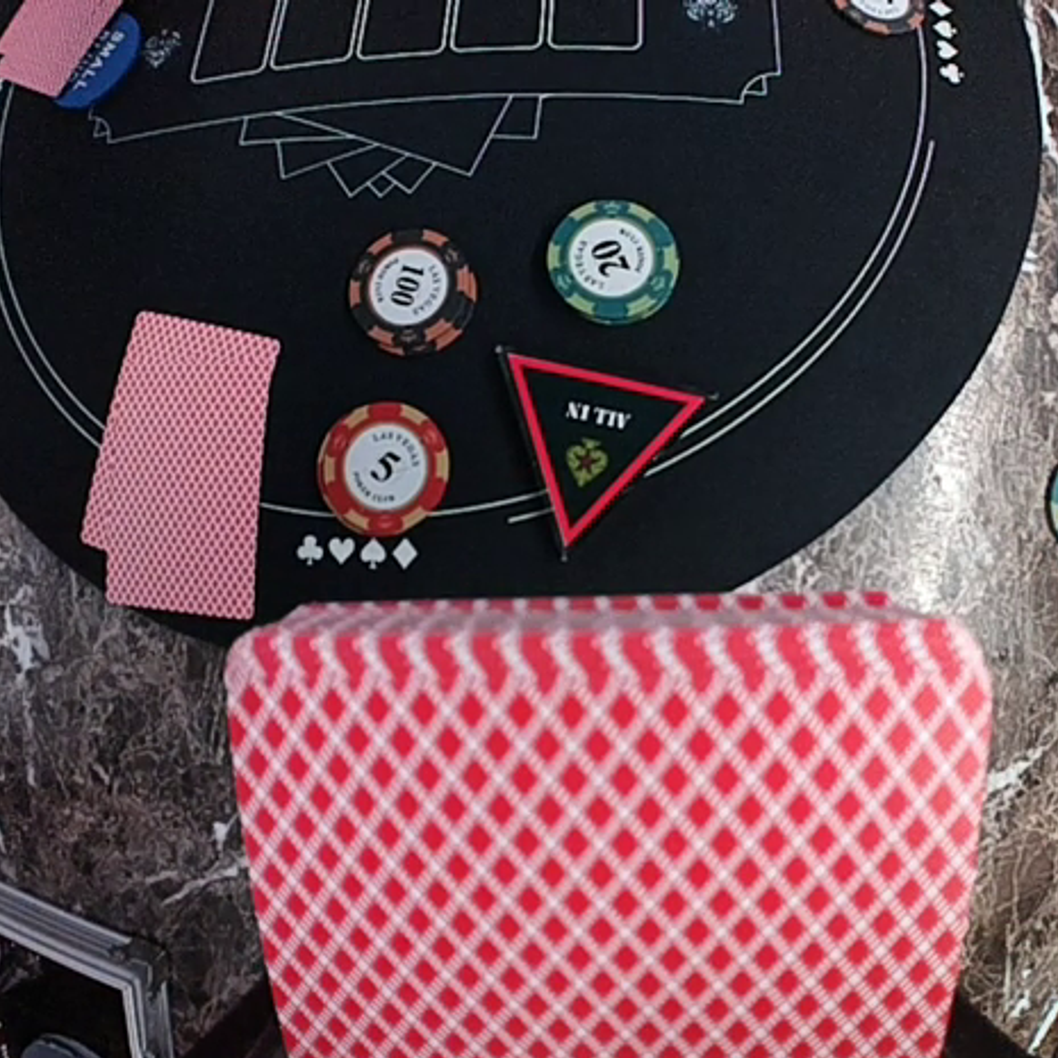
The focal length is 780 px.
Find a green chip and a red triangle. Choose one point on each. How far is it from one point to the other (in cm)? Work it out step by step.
Green chip: pixel (613, 260), depth: about 23.1 cm
Red triangle: pixel (572, 524), depth: about 23.4 cm
Gap in the image plane: about 8.3 cm
Depth gap = 23.4 - 23.1 = 0.3 cm
Total distance = sqrt(gap in the image plane^2 + depth gap^2) = sqrt(8.3^2 + 0.3^2) = 8.3 cm
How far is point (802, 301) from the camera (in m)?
0.239
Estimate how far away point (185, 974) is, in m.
0.258
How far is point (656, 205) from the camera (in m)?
0.239
